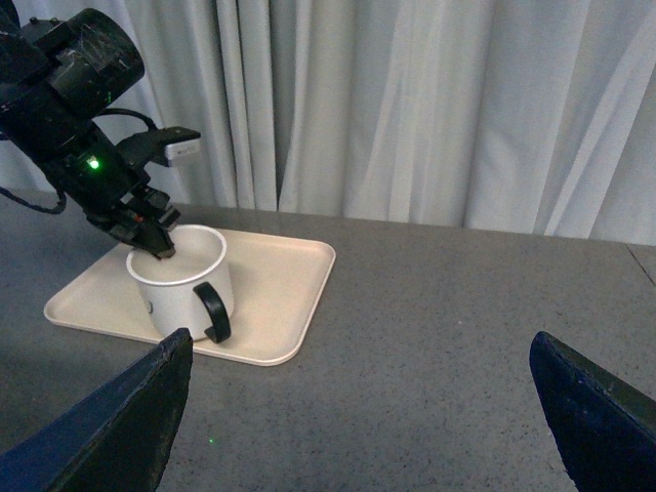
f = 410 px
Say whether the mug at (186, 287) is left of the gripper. yes
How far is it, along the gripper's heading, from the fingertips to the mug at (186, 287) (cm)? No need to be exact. 24
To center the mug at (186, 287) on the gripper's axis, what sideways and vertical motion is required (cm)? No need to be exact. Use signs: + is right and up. -14, -15
